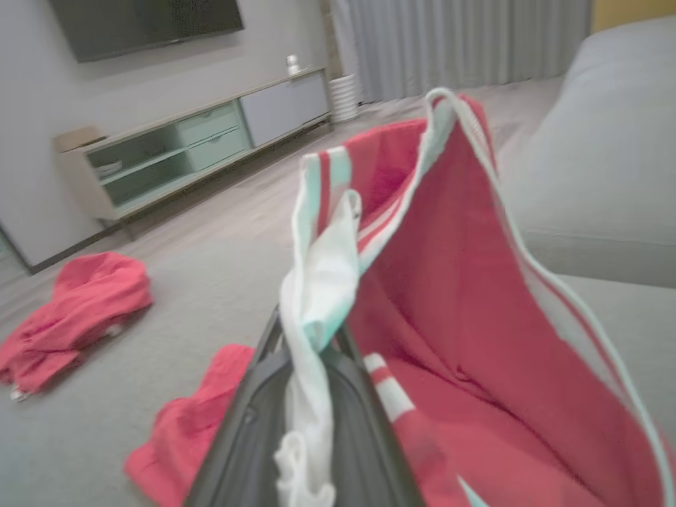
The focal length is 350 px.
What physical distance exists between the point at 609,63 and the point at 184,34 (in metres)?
2.198

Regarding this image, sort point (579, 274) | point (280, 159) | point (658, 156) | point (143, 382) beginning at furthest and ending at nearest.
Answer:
point (280, 159) > point (658, 156) > point (579, 274) > point (143, 382)

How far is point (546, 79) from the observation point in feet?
9.568

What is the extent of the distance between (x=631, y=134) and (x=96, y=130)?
2153 mm

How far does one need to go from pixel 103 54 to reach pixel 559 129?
2.172 m

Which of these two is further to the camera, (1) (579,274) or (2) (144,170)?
(2) (144,170)

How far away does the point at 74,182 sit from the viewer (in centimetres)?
174.6

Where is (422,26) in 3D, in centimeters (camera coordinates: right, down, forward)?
(74.4, -203.2, 332.4)

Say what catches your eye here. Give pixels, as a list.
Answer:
- red cloth (450, 316)

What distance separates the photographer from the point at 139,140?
193.0 centimetres

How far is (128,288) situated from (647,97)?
0.924 m

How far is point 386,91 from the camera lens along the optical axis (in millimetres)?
3777

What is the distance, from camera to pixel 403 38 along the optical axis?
3.452 metres

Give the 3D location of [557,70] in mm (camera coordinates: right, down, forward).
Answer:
(1714, -1436, 2957)

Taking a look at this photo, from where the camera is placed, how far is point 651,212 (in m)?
0.401

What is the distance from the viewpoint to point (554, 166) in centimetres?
54.2

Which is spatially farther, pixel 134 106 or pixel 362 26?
pixel 362 26

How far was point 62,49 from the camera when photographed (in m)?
1.701
